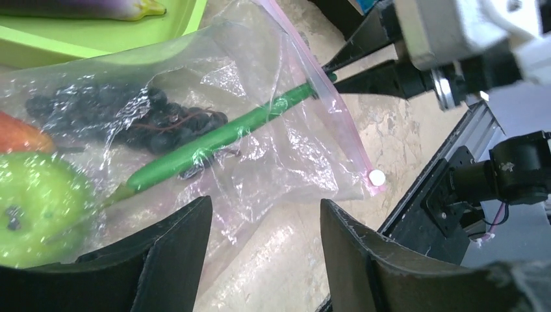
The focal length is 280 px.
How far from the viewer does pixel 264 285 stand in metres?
0.28

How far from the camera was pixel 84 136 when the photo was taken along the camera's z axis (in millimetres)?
177

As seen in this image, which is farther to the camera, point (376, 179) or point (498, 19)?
point (376, 179)

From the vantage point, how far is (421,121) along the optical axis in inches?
20.01

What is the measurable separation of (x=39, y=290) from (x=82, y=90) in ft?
0.56

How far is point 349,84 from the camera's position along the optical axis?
0.715 feet

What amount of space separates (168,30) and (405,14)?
26.8 centimetres

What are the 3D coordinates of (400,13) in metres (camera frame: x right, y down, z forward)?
(0.048, -0.057, 0.111)

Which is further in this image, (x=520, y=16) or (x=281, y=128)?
(x=281, y=128)

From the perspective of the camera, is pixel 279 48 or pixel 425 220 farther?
pixel 425 220

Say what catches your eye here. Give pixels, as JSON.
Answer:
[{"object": "red strawberry", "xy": [16, 133]}]

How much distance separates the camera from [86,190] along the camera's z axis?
0.579ft

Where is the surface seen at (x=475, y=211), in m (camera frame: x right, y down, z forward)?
(0.327, 0.091, 0.463)

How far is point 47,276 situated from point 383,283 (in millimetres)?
62

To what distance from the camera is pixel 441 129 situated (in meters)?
0.53

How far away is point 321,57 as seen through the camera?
1.384 feet

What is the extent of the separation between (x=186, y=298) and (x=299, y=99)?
0.18m

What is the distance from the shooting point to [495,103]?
0.64 meters
